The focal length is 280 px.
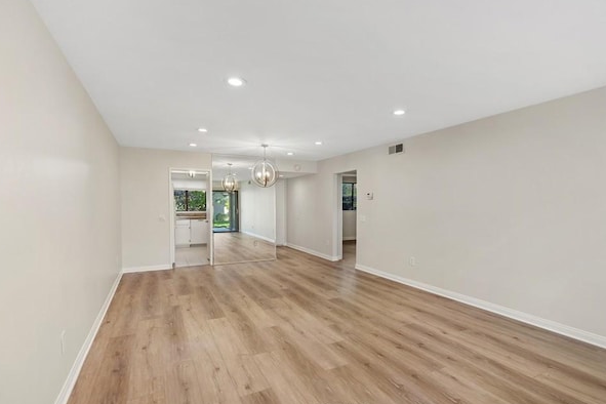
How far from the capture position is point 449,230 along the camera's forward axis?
403cm

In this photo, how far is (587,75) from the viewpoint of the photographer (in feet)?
7.73

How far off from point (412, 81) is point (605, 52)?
1.36 m

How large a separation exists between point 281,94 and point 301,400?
2.65 metres

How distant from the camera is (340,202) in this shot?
271 inches

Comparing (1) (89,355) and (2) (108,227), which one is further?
(2) (108,227)

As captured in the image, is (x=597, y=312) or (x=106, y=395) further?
(x=597, y=312)

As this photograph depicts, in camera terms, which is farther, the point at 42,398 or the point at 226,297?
the point at 226,297

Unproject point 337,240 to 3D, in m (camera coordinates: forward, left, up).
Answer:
(6.83, -0.87, -0.94)

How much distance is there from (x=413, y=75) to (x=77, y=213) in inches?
122

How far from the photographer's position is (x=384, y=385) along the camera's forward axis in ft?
6.98

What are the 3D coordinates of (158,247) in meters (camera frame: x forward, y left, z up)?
(5.87, 2.97, -0.94)

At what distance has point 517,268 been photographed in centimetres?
324

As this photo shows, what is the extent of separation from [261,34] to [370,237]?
4467mm

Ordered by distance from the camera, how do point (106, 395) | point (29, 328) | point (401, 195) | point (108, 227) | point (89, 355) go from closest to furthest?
point (29, 328), point (106, 395), point (89, 355), point (108, 227), point (401, 195)

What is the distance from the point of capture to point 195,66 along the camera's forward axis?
2.27 meters

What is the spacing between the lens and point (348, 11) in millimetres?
1605

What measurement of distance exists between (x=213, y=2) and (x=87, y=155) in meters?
2.21

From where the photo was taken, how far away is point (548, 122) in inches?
117

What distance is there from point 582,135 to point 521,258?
56.9 inches

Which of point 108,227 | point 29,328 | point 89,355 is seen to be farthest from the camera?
point 108,227

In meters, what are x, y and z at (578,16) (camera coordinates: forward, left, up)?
(1.61, -1.66, 1.11)

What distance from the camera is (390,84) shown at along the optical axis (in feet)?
8.45
